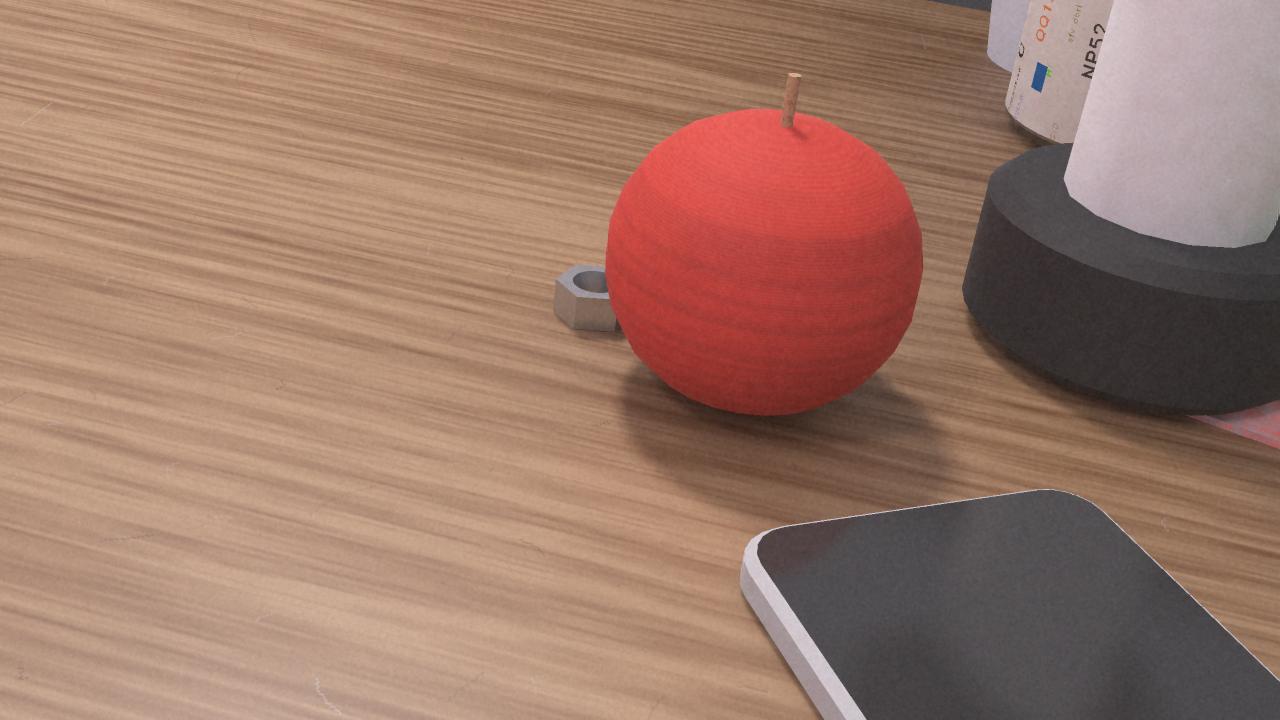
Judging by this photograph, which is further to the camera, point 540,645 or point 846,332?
point 846,332

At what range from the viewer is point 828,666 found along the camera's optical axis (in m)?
0.216

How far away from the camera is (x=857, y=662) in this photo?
0.217 meters

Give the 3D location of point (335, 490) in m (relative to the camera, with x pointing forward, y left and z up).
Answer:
(0.254, 0.055, -0.024)

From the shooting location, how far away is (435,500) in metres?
0.254

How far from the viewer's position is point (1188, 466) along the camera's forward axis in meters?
0.294

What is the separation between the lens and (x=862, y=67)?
508 millimetres

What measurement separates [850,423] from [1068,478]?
0.148 ft

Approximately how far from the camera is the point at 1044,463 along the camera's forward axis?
0.289 m

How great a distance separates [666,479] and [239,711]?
0.094 metres

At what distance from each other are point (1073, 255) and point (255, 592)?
0.595 ft

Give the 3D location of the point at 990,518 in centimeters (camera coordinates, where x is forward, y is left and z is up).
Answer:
(25.5, -6.4, -2.9)

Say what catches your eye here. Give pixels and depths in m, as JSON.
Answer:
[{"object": "nut", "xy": [585, 299], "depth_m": 0.311}]

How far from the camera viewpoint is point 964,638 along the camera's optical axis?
22.5 centimetres

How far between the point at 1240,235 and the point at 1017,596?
0.115 m

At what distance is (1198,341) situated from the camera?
29.5 centimetres

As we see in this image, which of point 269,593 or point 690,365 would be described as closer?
point 269,593

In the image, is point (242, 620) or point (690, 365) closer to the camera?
point (242, 620)
